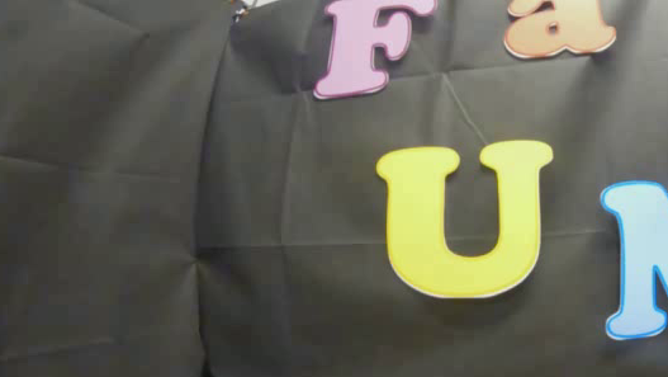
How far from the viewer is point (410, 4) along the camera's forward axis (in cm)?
89.7

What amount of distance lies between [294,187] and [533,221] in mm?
499

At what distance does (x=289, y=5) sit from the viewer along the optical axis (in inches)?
43.44

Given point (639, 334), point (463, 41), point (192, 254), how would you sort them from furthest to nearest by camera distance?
1. point (192, 254)
2. point (463, 41)
3. point (639, 334)

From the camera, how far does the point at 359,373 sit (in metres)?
0.710

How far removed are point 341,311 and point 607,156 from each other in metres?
0.605

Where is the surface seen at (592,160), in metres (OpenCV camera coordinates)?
(0.453, -0.070, 0.617)

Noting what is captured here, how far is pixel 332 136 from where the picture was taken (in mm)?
876

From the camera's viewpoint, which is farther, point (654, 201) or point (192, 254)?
point (192, 254)

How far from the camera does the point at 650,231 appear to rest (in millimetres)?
526

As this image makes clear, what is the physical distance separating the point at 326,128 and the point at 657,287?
75.5 cm

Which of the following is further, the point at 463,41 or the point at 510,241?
the point at 463,41

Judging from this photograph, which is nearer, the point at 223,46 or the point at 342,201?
the point at 342,201

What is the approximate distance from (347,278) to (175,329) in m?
0.490

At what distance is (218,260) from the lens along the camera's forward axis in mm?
934

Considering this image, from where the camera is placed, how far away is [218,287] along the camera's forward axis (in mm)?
917

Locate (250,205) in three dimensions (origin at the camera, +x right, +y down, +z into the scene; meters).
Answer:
(-0.196, 0.037, 0.928)

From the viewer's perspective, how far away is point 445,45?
2.716 feet

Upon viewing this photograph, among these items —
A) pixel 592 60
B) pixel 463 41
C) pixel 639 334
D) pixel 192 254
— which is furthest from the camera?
pixel 192 254

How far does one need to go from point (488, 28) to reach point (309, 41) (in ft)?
1.475

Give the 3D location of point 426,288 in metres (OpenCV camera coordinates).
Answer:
(0.161, 0.203, 0.690)

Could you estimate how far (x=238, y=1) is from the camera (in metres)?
1.231

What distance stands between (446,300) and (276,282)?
1.201ft
